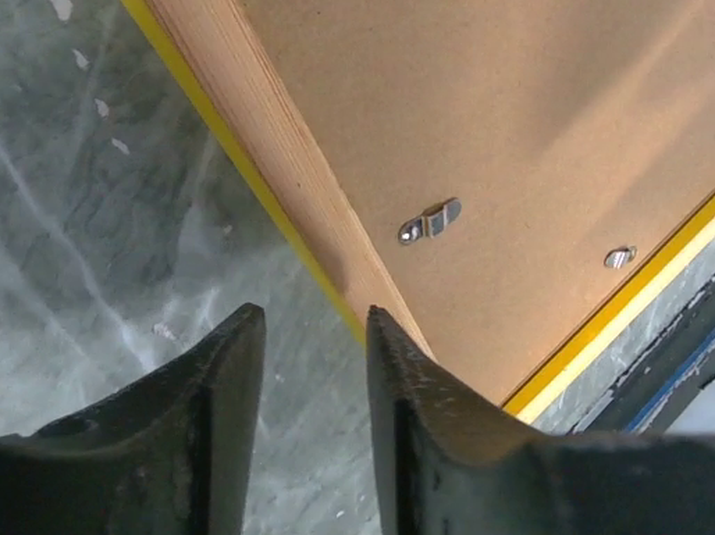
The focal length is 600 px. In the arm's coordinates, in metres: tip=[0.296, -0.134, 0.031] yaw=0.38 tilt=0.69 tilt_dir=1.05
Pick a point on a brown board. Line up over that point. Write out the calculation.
Brown board: at (509, 60)
Where the gripper would land: (268, 272)
Offset right in the image ~ 0.072 m
Offset up in the image ~ 0.053 m
Image right, in the arm's axes = (cos(yaw), sin(yaw)) = (cos(0.38), sin(0.38)) = (0.929, 0.371)
Image up, in the arm's axes = (-sin(yaw), cos(yaw)) = (-0.371, 0.929)
Move = offset right * image right + offset up * image up = 0.072 * (0.929, 0.371) + 0.053 * (-0.371, 0.929) = (0.047, 0.076) m
New position = tip + move = (0.296, -0.134) + (0.047, 0.076) = (0.343, -0.058) m
Length of the move = sqrt(0.047**2 + 0.076**2) = 0.089 m
Already lined up (within 0.02 m)? 0.089 >= 0.02, so no
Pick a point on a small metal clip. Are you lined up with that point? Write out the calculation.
Small metal clip: at (427, 227)
Where the gripper would land: (268, 272)
Offset right in the image ~ 0.047 m
Offset up in the image ~ 0.007 m
Image right, in the arm's axes = (cos(yaw), sin(yaw)) = (cos(0.38), sin(0.38)) = (0.929, 0.371)
Image up, in the arm's axes = (-sin(yaw), cos(yaw)) = (-0.371, 0.929)
Move = offset right * image right + offset up * image up = 0.047 * (0.929, 0.371) + 0.007 * (-0.371, 0.929) = (0.041, 0.024) m
New position = tip + move = (0.296, -0.134) + (0.041, 0.024) = (0.337, -0.110) m
Length of the move = sqrt(0.041**2 + 0.024**2) = 0.048 m
Lined up (within 0.02 m)? 0.048 >= 0.02, so no
